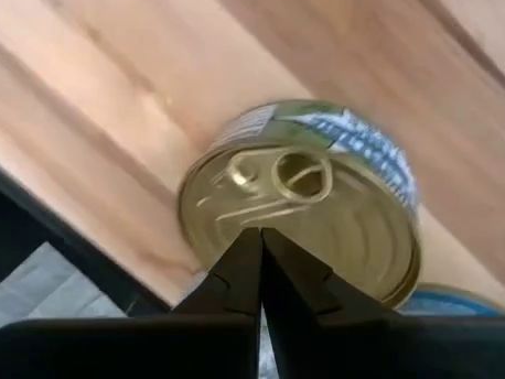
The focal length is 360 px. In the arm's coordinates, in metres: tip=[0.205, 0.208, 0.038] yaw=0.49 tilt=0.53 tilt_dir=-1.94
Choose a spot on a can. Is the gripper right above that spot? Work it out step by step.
Can: pixel (437, 300)
Spot straight below the gripper: (305, 156)
Gap right in the picture ≈ 0.068 m
Gap up in the picture ≈ -0.055 m
Picture right, in the arm's axes = (cos(yaw), sin(yaw)) = (cos(0.49), sin(0.49)) = (0.882, 0.471)
Picture up, in the arm's axes = (-sin(yaw), cos(yaw)) = (-0.471, 0.882)
Move = gap right × picture right + gap up × picture up = 0.068 × (0.882, 0.471) + (-0.055) × (-0.471, 0.882) = (0.086, -0.016) m
Goal = tip + move = (0.205, 0.208) + (0.086, -0.016) = (0.291, 0.192) m
Length of the move = √(0.086² + (-0.016)²) = 0.087 m
Lined up (within 0.02 m)? 0.087 ≥ 0.02, so no
